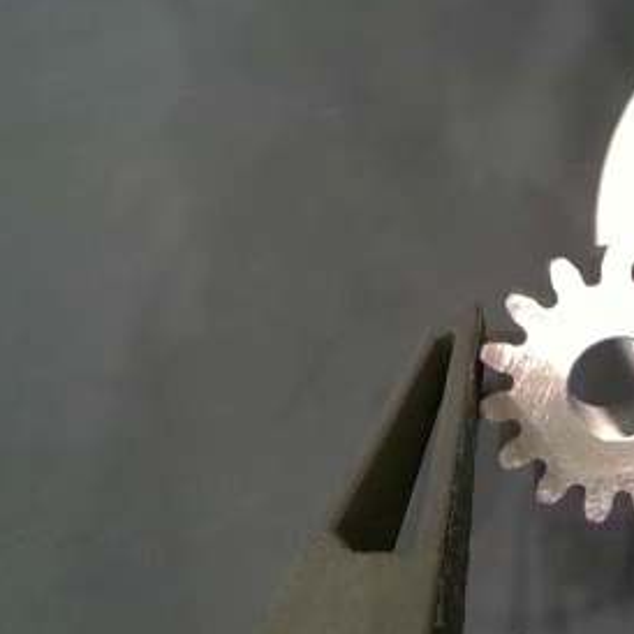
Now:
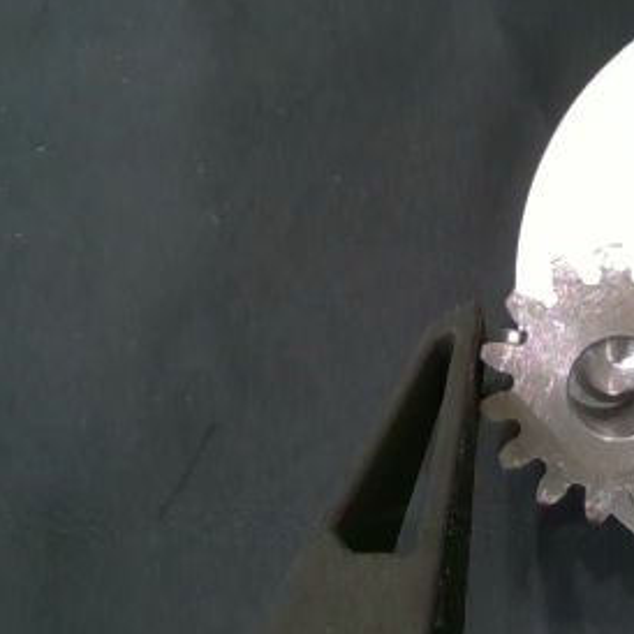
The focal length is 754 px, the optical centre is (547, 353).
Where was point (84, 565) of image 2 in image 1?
[217, 465]
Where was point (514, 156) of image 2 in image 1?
[600, 118]
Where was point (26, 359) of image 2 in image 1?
[170, 282]
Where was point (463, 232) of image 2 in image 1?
[555, 182]
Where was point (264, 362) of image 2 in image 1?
[381, 289]
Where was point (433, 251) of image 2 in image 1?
[529, 197]
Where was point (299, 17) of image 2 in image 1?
out of view
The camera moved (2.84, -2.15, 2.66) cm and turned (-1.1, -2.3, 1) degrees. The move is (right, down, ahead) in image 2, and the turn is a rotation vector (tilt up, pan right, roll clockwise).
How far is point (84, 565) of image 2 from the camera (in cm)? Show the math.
Match in image 1: (217, 465)
Lens distortion: small
Without the rotation = (217, 465) rotated by (1.1, 2.3, -1) degrees = (255, 454)
Parallax in x = 255 - 84 = 171 px
Pixels from centre = 255 - 547 = -292 px
Depth = (focal length * move right - pixels from centre * move ahead) / parallax = (754 * 2.84 - (-292) * 2.66) / 171 = (2141.36 - (-776.72)) / 171 = 2918.08 / 171 = 17.1 cm
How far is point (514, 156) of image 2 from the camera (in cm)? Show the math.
Match in image 1: (600, 118)
Lens distortion: small
Without the rotation = (600, 118) rotated by (1.1, 2.3, -1) degrees = (627, 100)
Parallax in x = 627 - 514 = 113 px
Pixels from centre = 627 - 547 = 80 px
Depth = (focal length * move right - pixels from centre * move ahead) / parallax = (754 * 2.84 - 80 * 2.66) / 113 = (2141.36 - 212.8) / 113 = 1928.56 / 113 = 17.1 cm
